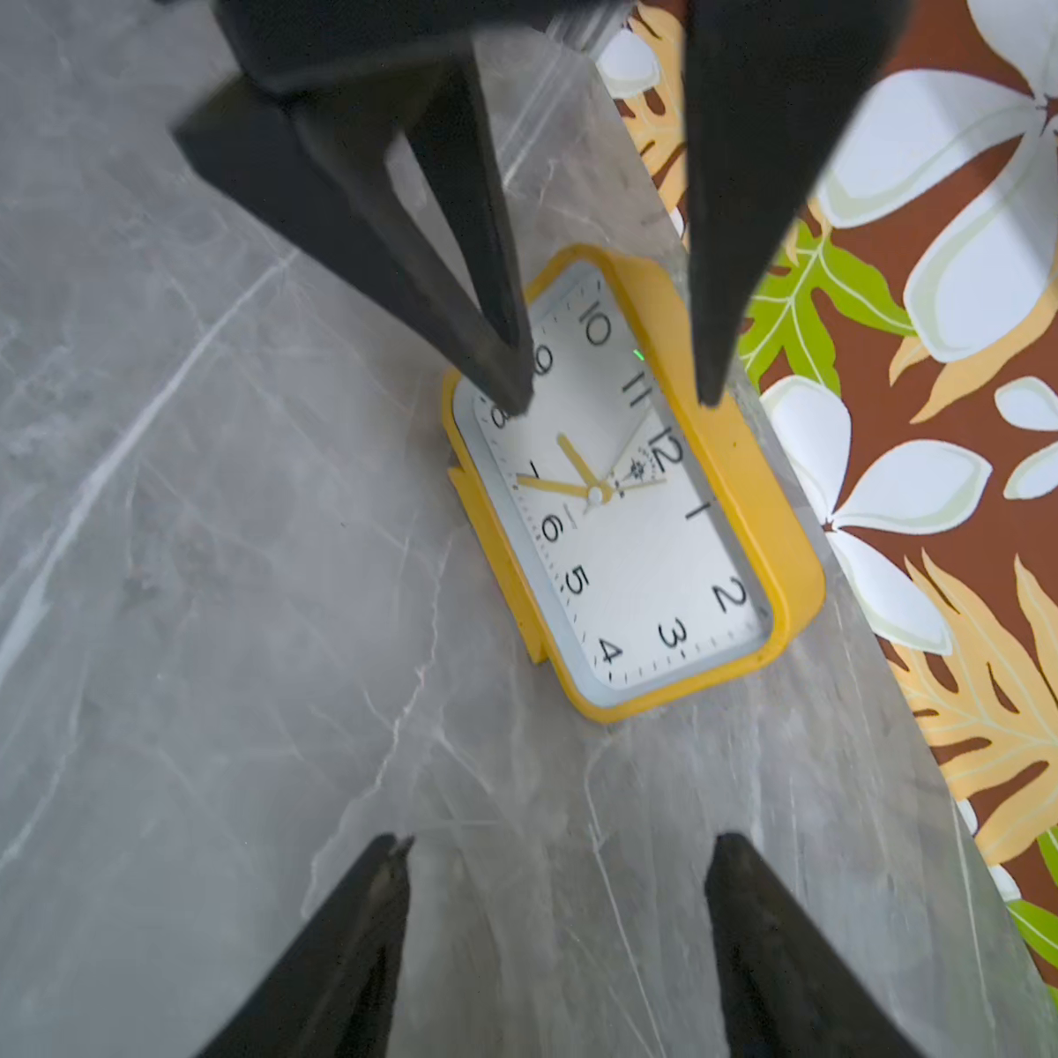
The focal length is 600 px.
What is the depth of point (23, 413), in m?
0.172
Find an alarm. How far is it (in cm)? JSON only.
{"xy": [639, 551], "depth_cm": 19.9}
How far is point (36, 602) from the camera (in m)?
0.157
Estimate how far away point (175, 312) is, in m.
0.210
